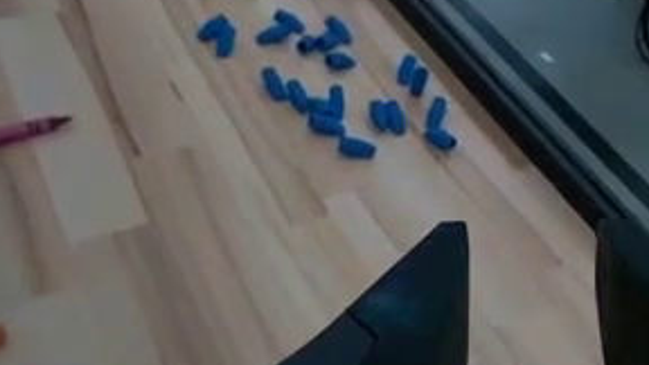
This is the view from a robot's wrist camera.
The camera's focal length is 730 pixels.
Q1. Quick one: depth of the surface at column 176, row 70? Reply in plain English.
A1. The scene depth at the surface at column 176, row 70 is 20.4 inches.

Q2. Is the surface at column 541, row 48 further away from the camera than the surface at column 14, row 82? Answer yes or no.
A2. yes

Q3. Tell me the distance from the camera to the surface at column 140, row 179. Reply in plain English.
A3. The depth of the surface at column 140, row 179 is 17.7 inches.

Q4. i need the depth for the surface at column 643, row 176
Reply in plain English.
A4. The surface at column 643, row 176 sits 68.8 inches from the camera.

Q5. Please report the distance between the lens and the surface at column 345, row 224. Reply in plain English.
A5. The surface at column 345, row 224 sits 17.5 inches from the camera.

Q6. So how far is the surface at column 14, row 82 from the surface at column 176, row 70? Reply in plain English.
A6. Taking depth into account, the surface at column 14, row 82 and the surface at column 176, row 70 are 3.8 inches apart.

